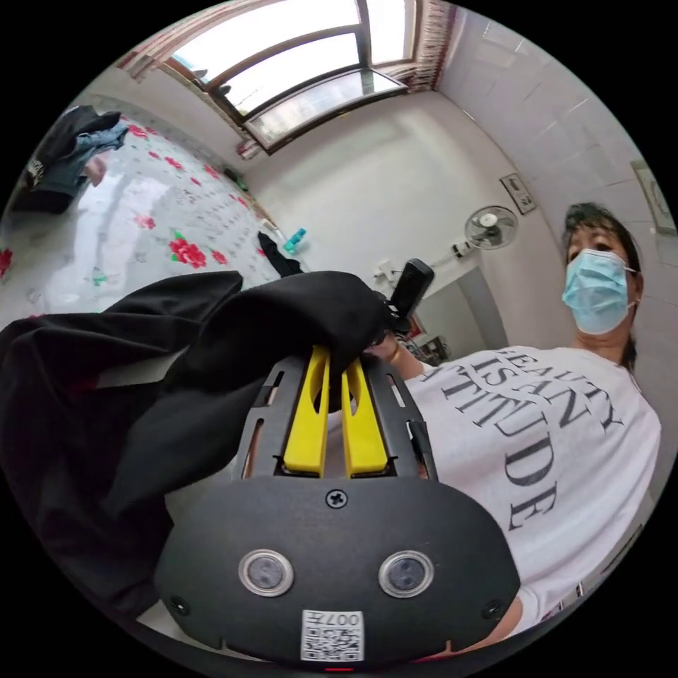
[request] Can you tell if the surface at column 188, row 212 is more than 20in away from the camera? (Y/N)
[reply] Y.
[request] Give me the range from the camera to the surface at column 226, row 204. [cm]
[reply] ~103.1cm.
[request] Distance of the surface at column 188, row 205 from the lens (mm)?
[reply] ~622mm.
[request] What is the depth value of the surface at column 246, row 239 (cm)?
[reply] ~105.1cm.
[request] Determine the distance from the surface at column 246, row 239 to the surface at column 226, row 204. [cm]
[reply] ~37.3cm.
